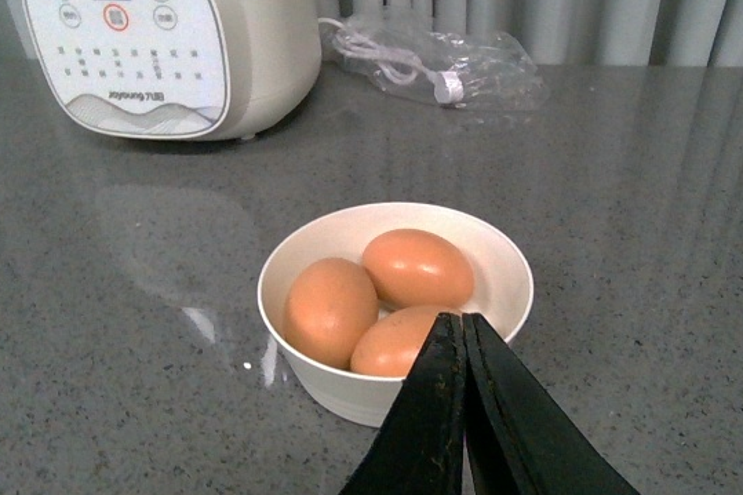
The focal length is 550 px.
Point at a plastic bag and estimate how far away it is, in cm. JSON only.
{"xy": [418, 64], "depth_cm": 56.4}
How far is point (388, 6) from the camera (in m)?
0.651
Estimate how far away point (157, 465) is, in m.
0.213
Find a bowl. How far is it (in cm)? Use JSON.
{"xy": [341, 233], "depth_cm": 27.8}
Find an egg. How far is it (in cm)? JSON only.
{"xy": [415, 268], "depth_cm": 25.8}
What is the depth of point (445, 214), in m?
0.280
